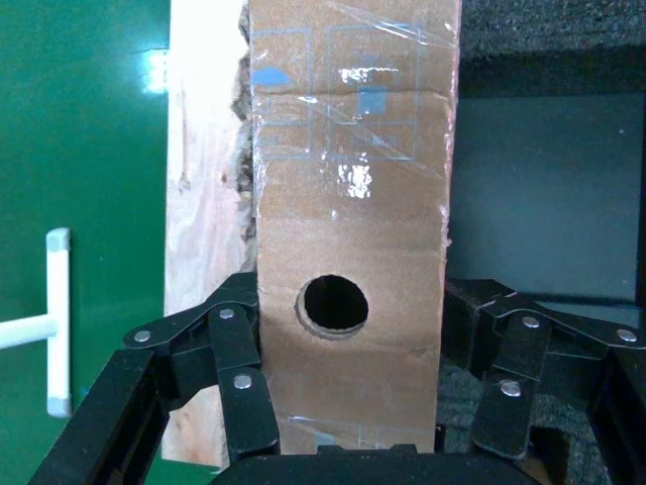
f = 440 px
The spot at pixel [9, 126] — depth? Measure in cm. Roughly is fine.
About 44 centimeters from the camera.
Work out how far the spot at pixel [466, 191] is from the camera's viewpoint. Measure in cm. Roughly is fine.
Close to 35 centimeters.
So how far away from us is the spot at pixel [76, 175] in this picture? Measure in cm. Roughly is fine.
Depth: 43 centimeters.
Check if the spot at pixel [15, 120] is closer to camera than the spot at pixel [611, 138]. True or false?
False
